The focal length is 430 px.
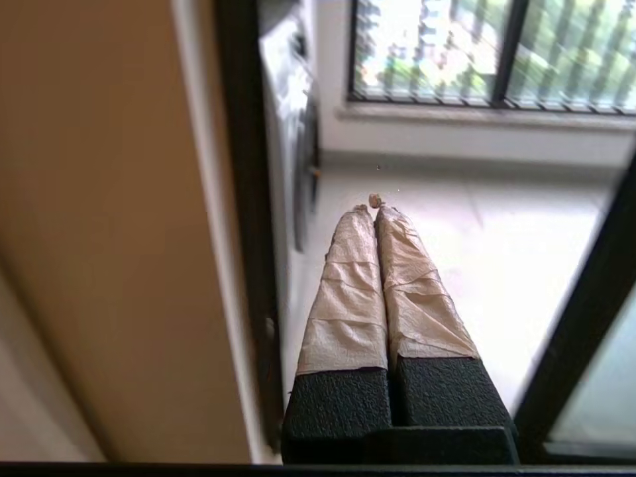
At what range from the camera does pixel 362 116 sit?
2.151m

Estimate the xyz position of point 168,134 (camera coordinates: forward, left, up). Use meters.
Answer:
(0.461, 0.158, 0.109)

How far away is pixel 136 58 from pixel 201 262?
252mm

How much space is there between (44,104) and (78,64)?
0.066m

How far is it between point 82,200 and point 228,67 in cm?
23.5

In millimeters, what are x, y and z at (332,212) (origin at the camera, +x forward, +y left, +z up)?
(1920, -64, 111)

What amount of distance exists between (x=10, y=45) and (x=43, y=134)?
0.297ft

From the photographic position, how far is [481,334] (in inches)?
55.62

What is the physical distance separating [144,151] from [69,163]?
0.095 metres

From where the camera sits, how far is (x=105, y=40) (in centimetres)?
41.0

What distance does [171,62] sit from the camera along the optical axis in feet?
1.366

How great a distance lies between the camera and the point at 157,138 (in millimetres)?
465

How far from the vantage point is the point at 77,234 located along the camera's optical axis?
554 mm

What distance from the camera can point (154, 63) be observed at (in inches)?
16.49

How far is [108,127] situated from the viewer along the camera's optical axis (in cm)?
46.2

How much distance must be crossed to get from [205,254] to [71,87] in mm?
233

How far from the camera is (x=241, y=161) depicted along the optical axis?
1.866 feet

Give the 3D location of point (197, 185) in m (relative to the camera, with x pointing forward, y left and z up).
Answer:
(0.494, 0.137, 0.060)
